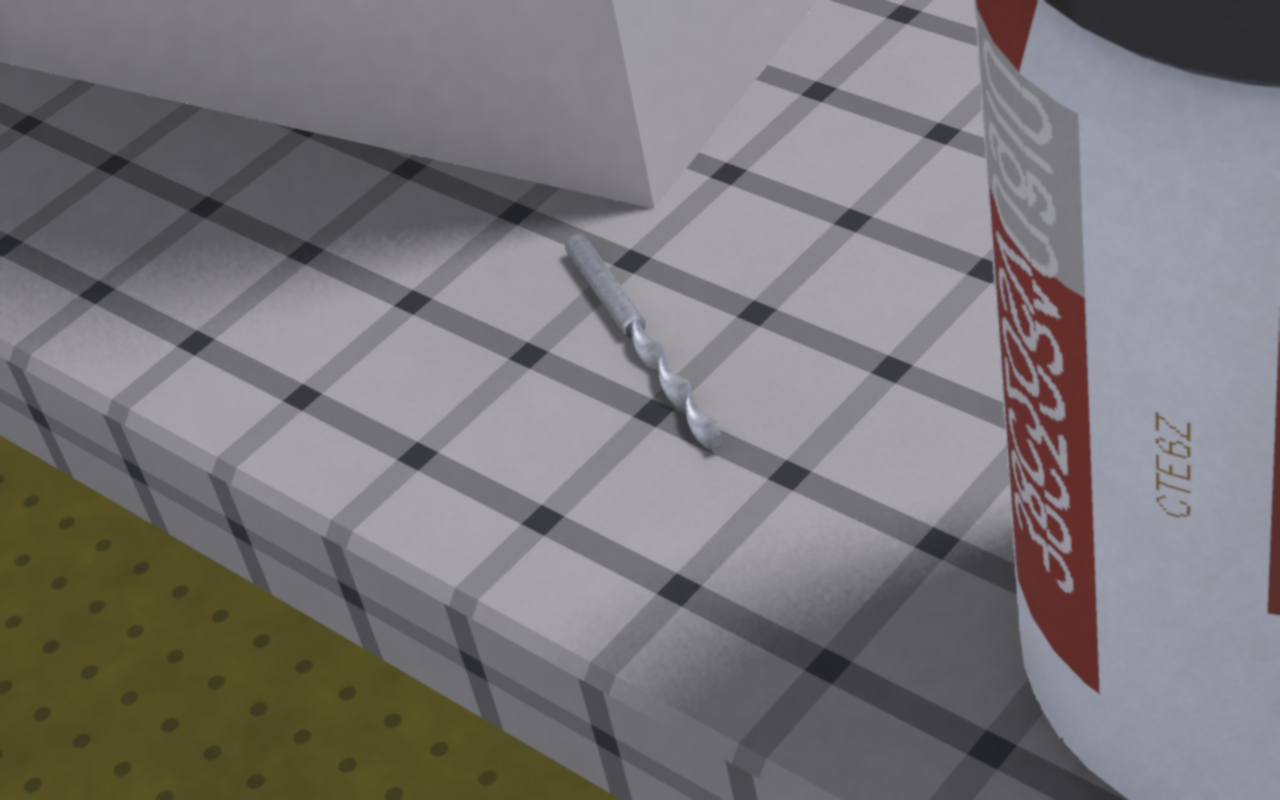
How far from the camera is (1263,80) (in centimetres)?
19.3

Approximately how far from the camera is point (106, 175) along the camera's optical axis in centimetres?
40.8

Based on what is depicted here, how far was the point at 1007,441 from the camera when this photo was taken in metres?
0.262

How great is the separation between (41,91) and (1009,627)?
8.94 inches

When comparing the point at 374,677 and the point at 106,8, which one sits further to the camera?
the point at 374,677

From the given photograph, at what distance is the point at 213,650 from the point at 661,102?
4.078 feet

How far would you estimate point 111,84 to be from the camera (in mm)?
428

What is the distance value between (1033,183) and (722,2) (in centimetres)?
16.9

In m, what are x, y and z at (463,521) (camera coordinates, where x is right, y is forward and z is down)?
(-0.026, 0.330, 0.018)

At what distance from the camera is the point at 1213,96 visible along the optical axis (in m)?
0.198

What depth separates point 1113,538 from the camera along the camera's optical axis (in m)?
0.240

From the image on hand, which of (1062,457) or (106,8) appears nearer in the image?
(1062,457)

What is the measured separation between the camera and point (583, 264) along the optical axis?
1.189 feet

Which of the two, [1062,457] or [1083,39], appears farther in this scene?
[1062,457]

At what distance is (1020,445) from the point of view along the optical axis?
0.251 metres

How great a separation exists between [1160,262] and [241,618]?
4.633 feet

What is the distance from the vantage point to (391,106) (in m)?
0.391

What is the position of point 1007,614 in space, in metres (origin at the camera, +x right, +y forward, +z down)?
(0.049, 0.301, 0.028)

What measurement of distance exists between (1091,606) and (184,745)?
1311 millimetres

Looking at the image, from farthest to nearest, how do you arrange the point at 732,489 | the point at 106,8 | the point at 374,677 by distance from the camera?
the point at 374,677 → the point at 106,8 → the point at 732,489

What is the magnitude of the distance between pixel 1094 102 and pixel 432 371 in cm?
16.9

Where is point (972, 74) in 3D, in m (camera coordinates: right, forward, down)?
(0.057, 0.388, -0.056)

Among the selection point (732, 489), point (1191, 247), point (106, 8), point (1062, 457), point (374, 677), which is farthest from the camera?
point (374, 677)
